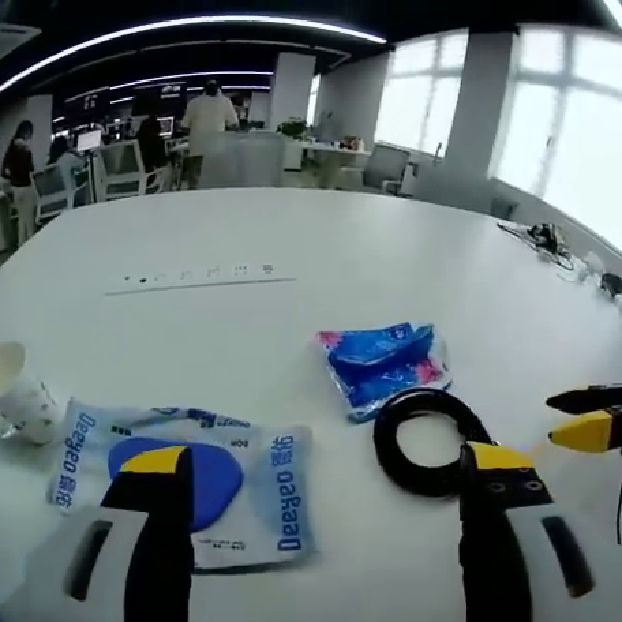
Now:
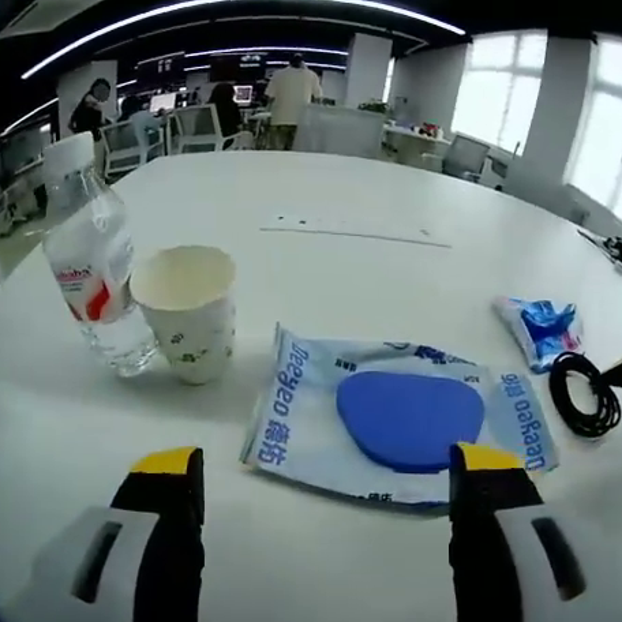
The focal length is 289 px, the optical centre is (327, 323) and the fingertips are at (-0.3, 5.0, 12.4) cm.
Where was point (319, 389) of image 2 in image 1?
[97, 452]
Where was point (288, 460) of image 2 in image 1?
[73, 505]
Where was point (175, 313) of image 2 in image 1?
out of view
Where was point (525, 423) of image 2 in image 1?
[286, 497]
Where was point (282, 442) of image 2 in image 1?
[71, 492]
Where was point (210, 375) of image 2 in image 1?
[45, 438]
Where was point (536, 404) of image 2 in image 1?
[302, 475]
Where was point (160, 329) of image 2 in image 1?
out of view
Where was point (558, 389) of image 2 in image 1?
[386, 439]
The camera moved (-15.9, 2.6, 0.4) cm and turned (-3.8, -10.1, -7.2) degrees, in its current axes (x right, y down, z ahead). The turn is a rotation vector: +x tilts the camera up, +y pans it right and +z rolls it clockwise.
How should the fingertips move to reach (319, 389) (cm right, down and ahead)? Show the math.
Match in image 1: (97, 452)
Lens distortion: too large to triangulate
Estimated depth ≈ 19.3 cm
Right of the camera = (x - centre x) × depth / focal length = (319 - 327) × 19.3 / 289 = -0.5 cm
Down from the camera = (y - centre y) × depth / focal length = (389 - 323) × 19.3 / 289 = 4.4 cm
Offset = (right, down, depth) - fingertips = (-0.5, 4.4, 19.3) - (-0.3, 5.0, 12.4) = (-0.2, -0.6, 6.9) cm
Would the fingertips close on that exact spot? no
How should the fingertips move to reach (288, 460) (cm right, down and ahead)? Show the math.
Match in image 1: (73, 505)
Lens distortion: too large to triangulate
Estimated depth ≈ 15.4 cm
Right of the camera ≈ -2.3 cm
Down from the camera ≈ 8.0 cm
Offset = (right, down, depth) - fingertips = (-2.3, 8.0, 15.4) - (-0.3, 5.0, 12.4) = (-2.0, 3.0, 3.0) cm
Would the fingertips close on that exact spot? no
